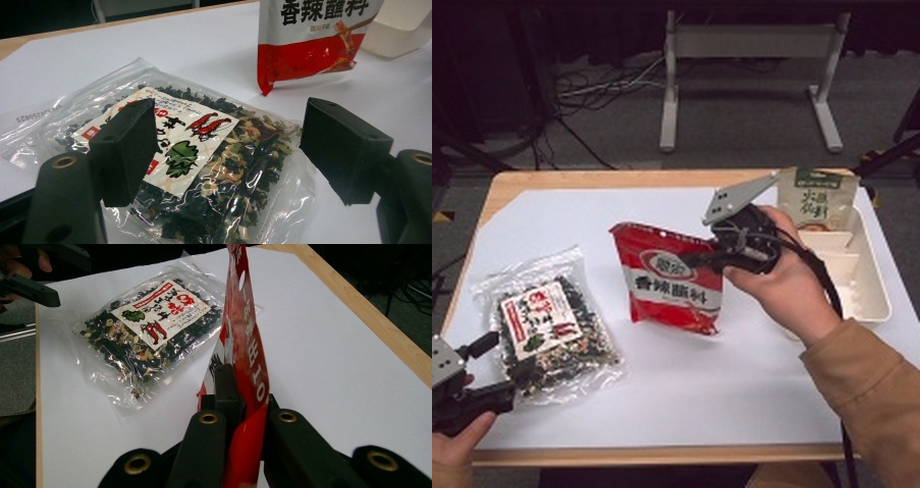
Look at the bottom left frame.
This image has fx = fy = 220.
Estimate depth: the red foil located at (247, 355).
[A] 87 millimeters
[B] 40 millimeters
[A] 87 millimeters
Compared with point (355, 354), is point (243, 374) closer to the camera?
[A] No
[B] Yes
[B] Yes
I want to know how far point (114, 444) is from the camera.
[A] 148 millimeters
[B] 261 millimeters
[B] 261 millimeters
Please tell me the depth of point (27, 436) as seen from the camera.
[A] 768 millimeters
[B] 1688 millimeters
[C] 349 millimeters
[C] 349 millimeters
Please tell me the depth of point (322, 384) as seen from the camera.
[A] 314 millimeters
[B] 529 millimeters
[A] 314 millimeters
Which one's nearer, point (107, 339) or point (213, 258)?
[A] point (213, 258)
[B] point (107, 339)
[B] point (107, 339)
